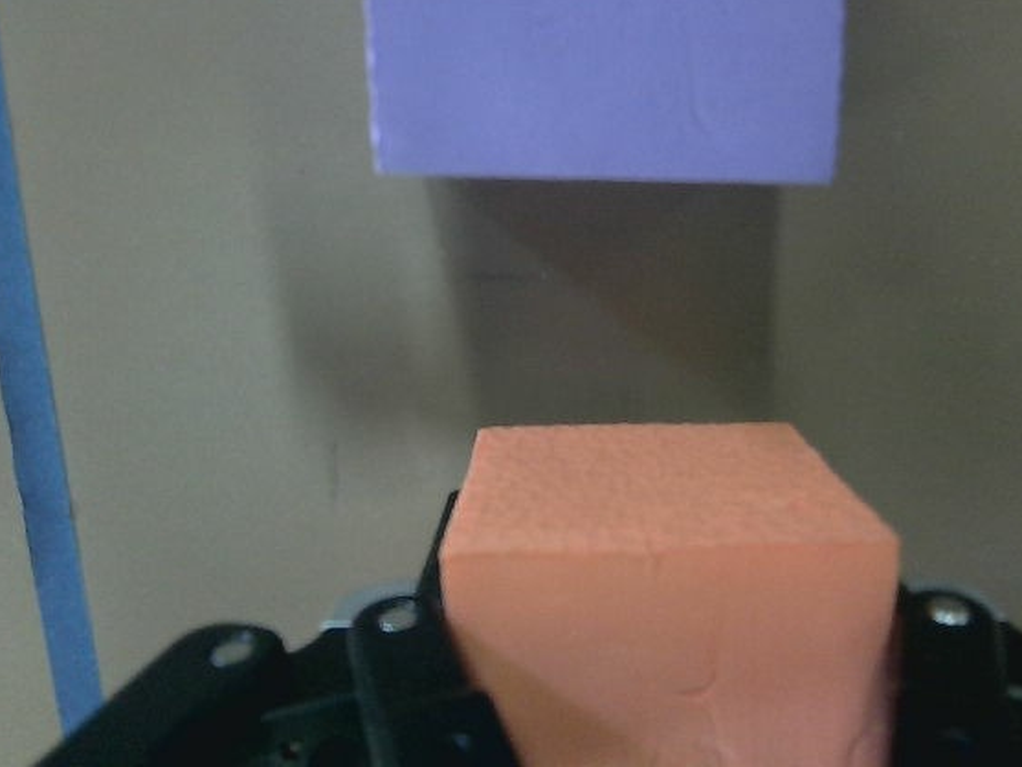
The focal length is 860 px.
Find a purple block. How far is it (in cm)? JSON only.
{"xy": [615, 32], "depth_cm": 11.1}
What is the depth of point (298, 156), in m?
0.169
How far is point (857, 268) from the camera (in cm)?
18.1
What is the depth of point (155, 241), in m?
0.170
